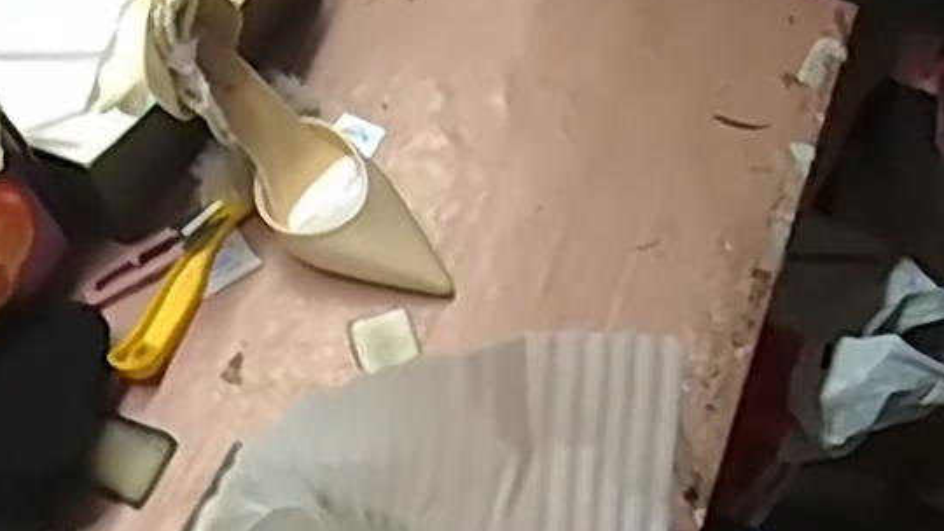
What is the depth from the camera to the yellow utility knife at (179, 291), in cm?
74.0
